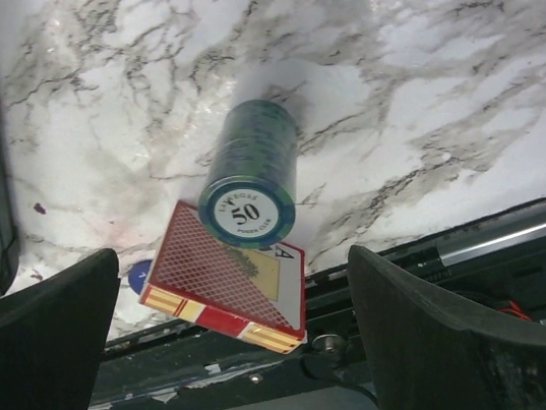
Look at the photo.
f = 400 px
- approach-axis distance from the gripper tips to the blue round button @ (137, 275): 7.1 centimetres
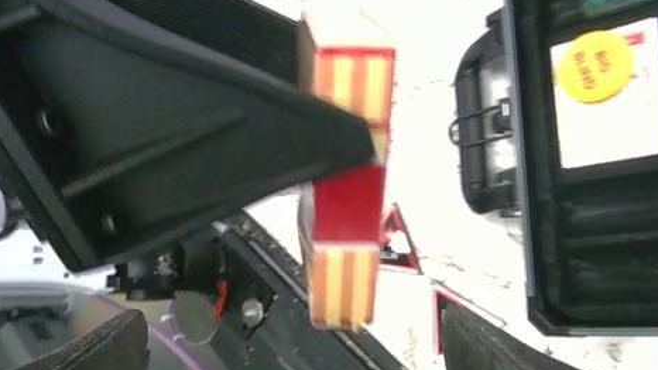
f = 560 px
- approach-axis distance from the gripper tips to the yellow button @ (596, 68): 25.2 centimetres
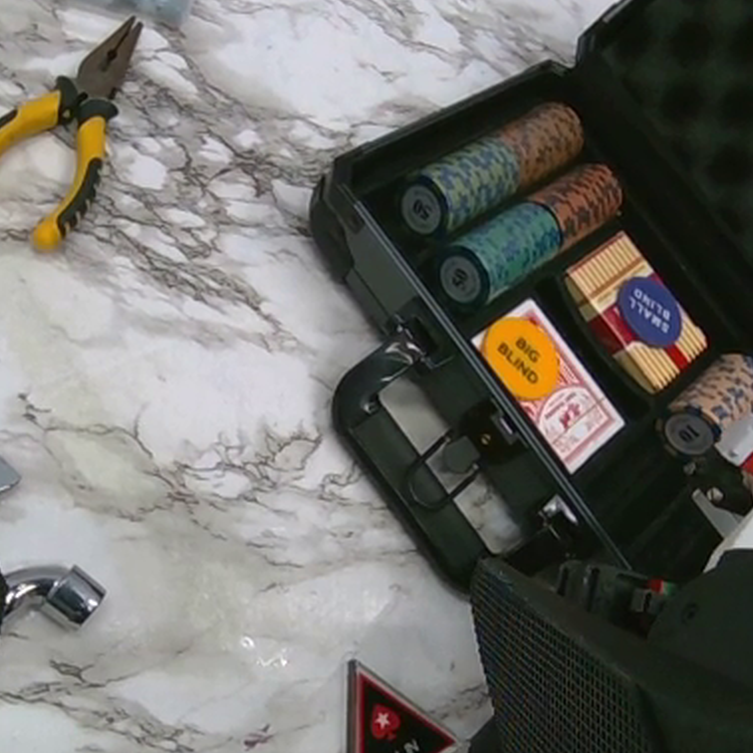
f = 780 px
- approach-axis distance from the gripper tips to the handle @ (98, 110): 31.9 centimetres
